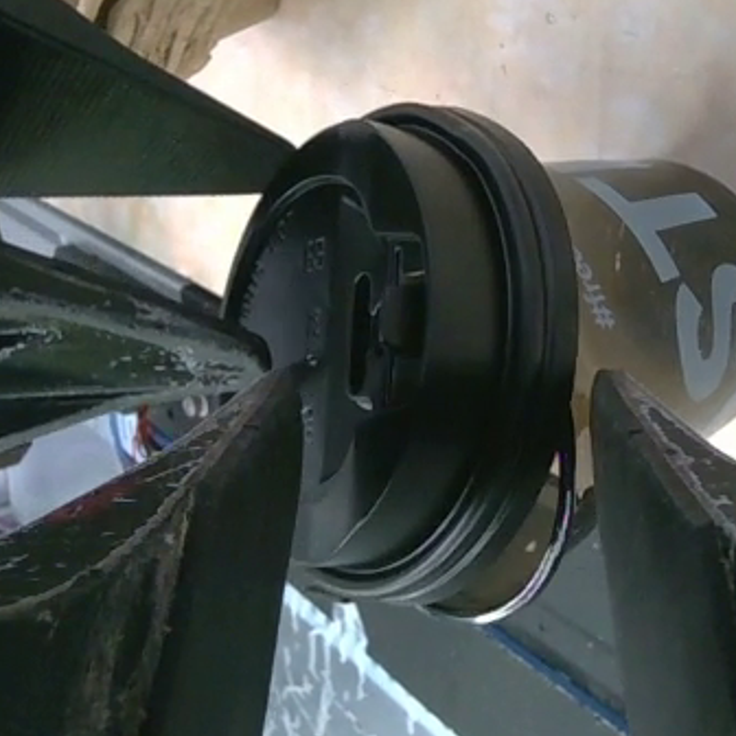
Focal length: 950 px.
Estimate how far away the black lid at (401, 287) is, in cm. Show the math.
Actual size ~ 7.7 cm
Edges: (355, 121), (479, 568)
Size in the image = sqrt((479 - 355)**2 + (568 - 121)**2) = 464 px
Distance = focal length * actual size / size in the image = 950 * 7.7 / 464 = 15.8 cm
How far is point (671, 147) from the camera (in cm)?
23.4
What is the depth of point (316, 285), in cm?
16.9
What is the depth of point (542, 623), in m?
0.304
